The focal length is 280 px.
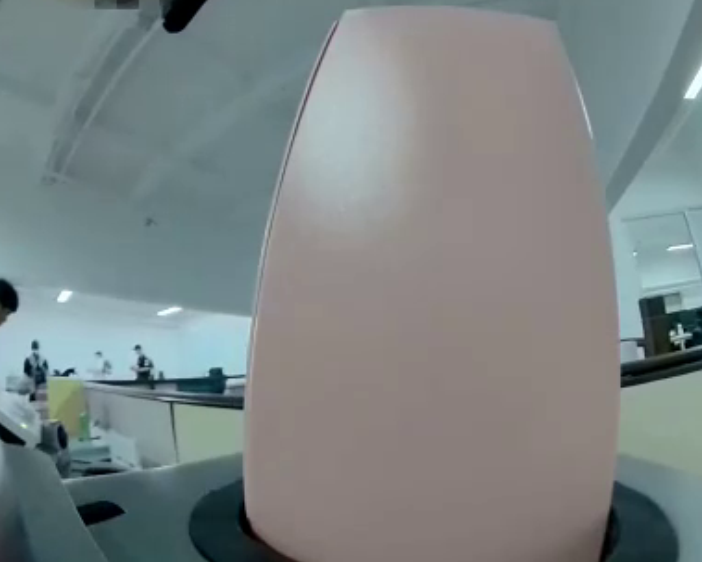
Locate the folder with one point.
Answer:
(67, 401)

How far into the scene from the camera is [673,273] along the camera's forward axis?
1.82 m

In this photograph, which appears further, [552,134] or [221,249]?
[221,249]

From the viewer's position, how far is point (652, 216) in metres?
1.82

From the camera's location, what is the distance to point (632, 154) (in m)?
1.11

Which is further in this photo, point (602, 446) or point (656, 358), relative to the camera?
point (656, 358)

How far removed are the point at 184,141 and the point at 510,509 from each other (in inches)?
153.54

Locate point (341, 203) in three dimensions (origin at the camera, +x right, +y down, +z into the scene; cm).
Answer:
(-0.2, -1.7, 6.1)

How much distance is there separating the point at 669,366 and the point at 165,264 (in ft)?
17.86

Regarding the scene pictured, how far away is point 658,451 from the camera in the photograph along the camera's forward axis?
0.29 meters

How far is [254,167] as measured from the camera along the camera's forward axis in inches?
134.68

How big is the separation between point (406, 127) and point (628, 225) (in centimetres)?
355.4

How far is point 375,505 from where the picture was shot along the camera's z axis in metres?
0.05

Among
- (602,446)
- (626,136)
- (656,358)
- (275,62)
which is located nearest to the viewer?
(602,446)

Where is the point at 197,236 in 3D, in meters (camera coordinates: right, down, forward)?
(-2.525, -0.727, 4.515)

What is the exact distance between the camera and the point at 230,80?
234.0cm

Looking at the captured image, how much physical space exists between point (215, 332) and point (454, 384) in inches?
257.98

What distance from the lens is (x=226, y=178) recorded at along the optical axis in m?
3.57
